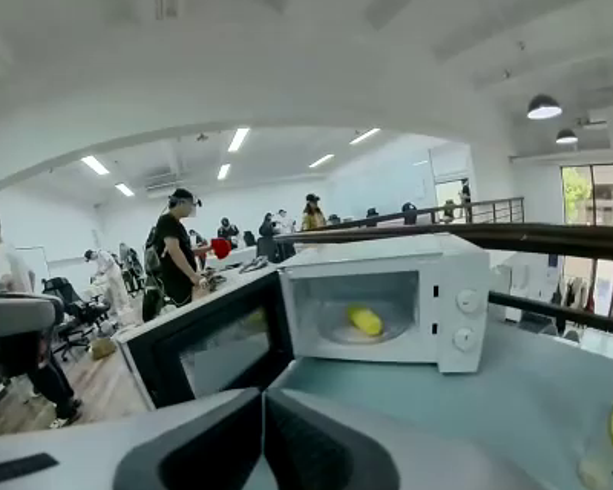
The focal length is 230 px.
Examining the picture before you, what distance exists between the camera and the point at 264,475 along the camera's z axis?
0.233 m

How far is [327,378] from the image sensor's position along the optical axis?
456 millimetres

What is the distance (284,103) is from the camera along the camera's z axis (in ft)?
6.774

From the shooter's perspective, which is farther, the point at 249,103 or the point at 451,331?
the point at 249,103

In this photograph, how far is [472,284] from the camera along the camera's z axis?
1.189 feet

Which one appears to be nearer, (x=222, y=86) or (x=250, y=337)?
(x=250, y=337)

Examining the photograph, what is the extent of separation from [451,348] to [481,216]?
5.078 m

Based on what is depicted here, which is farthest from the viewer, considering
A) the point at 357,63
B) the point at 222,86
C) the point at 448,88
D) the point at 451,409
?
the point at 448,88

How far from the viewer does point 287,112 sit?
6.844 feet

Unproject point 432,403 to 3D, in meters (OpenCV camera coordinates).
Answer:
(0.237, 0.273, 0.341)

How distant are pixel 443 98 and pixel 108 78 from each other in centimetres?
450.3

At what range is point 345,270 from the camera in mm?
465

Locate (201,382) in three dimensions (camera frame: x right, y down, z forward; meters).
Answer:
(-0.167, 0.224, 0.312)

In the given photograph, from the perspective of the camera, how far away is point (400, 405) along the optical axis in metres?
0.352

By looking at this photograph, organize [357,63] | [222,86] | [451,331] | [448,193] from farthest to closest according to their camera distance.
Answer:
[448,193], [357,63], [222,86], [451,331]

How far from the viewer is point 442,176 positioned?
486.8 centimetres

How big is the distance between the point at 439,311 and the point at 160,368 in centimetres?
48.2

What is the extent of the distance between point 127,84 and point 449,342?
2.514 meters

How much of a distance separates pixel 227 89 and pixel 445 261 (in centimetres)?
219.6

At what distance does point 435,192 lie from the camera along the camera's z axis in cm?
499.0

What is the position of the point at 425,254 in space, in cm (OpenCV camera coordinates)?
(21.6, 1.5, 40.9)

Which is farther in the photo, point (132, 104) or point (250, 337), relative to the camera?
point (132, 104)

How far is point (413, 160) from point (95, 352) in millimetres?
6758
